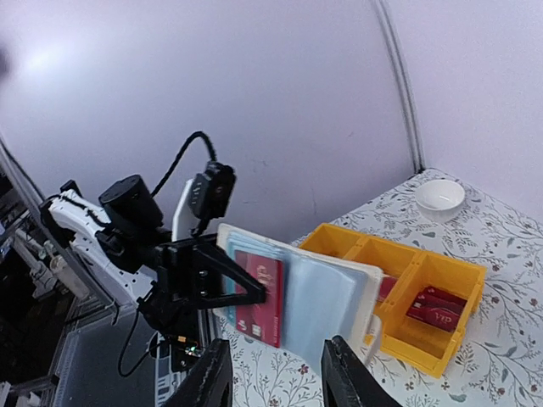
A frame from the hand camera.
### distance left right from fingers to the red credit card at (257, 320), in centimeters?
1.5 centimeters to the left

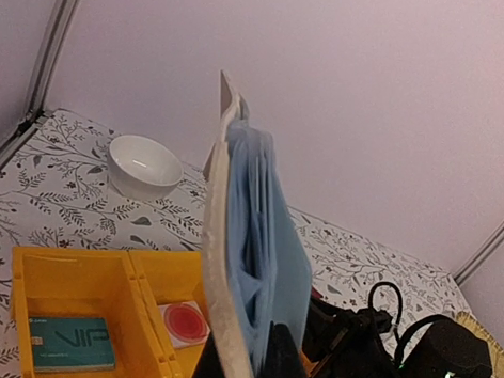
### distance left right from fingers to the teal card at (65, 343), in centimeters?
17.5 centimeters to the left

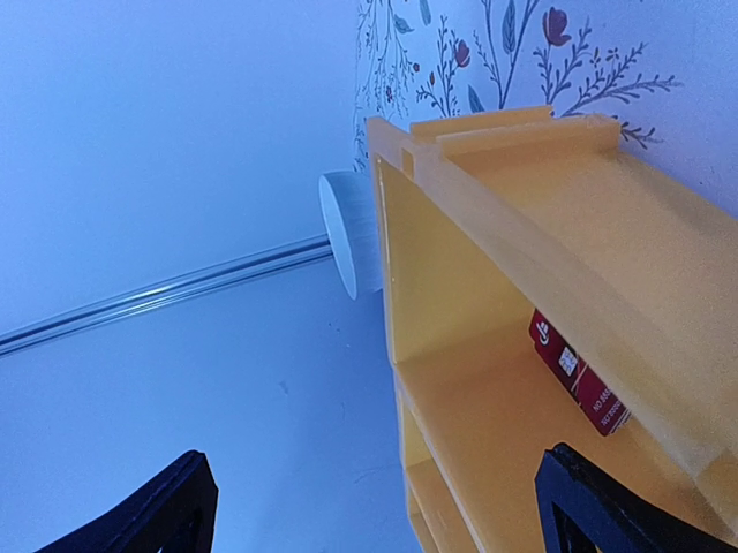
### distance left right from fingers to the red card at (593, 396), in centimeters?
8.3 centimeters to the right

